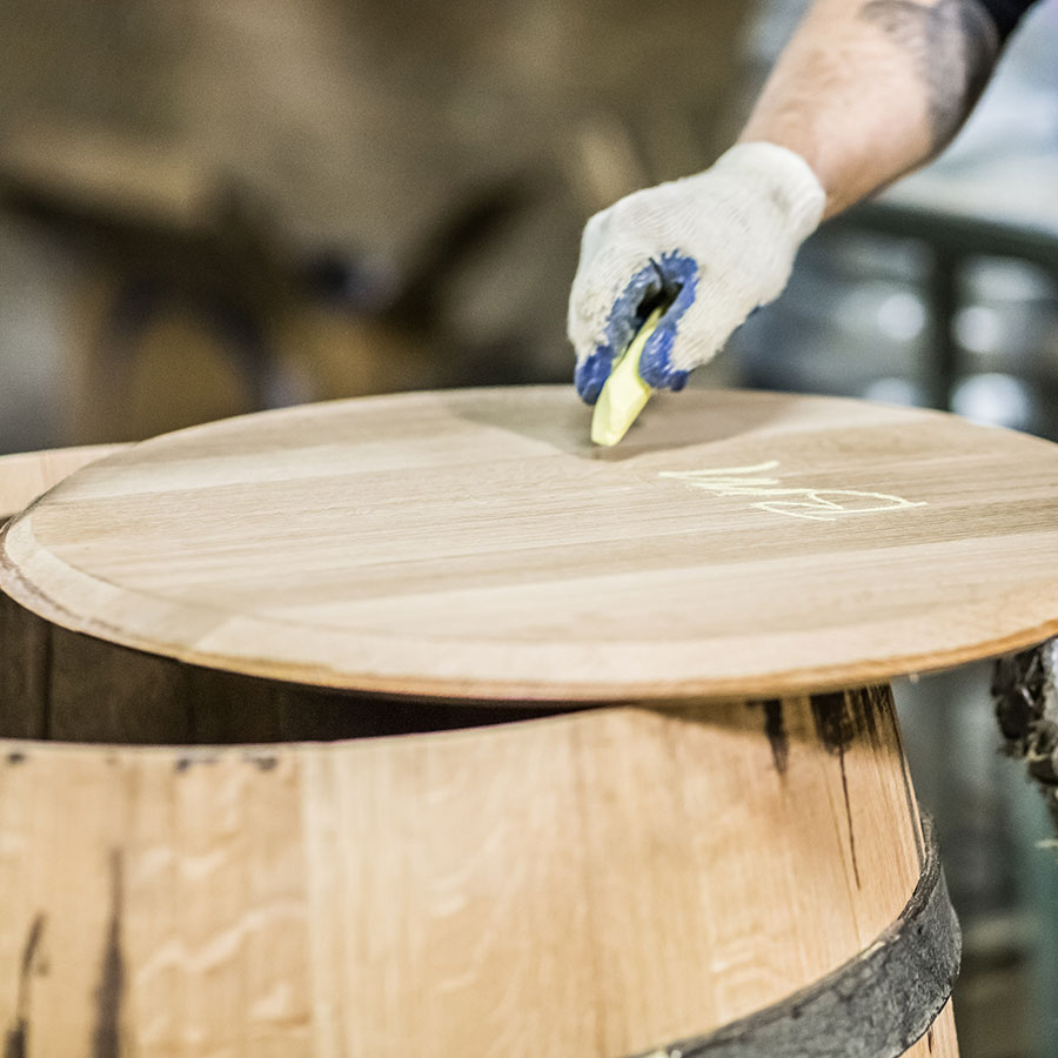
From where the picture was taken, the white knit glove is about 99.0 centimetres away.
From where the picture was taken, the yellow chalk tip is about 95.2 centimetres away.
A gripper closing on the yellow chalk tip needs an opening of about 2.2 centimetres.
